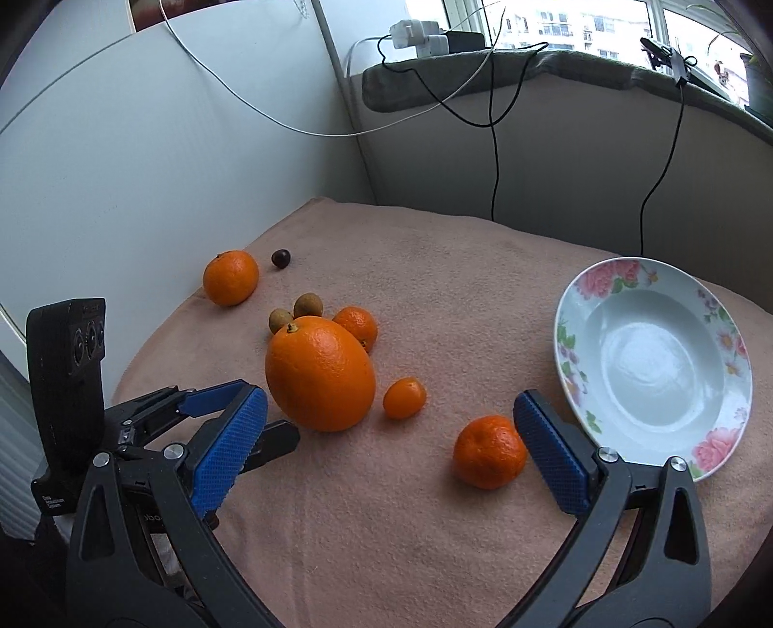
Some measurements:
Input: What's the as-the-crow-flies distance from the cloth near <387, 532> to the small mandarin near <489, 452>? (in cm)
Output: 7.4 cm
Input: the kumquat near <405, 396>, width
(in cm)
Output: 2.9 cm
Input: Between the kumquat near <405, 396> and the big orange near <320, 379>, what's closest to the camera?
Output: the big orange
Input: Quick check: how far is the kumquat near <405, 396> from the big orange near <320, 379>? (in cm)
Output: 5.5 cm
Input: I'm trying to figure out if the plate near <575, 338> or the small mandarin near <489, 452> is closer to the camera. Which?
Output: the small mandarin
